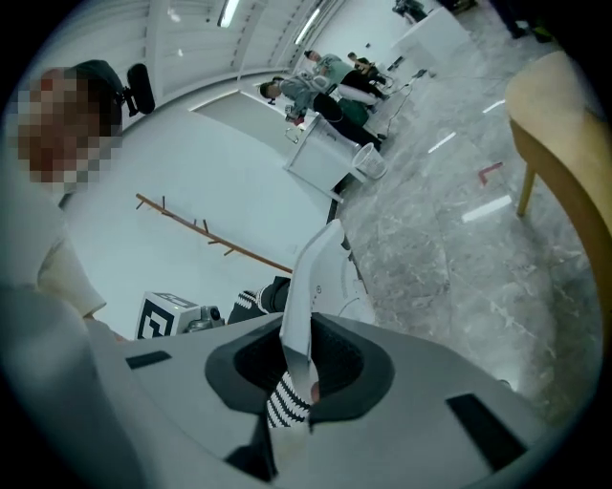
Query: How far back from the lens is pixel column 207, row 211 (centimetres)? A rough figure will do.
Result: The camera is 110 centimetres from pixel column 207, row 211.
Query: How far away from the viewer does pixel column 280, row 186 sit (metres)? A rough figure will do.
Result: Approximately 1.50 metres.
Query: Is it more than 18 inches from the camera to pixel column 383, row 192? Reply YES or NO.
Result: YES
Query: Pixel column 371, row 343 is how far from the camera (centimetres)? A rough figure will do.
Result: Its depth is about 6 centimetres.
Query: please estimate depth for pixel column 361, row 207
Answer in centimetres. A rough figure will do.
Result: That's 129 centimetres.
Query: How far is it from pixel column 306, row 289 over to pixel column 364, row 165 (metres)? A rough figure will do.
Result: My estimate is 1.43 metres.
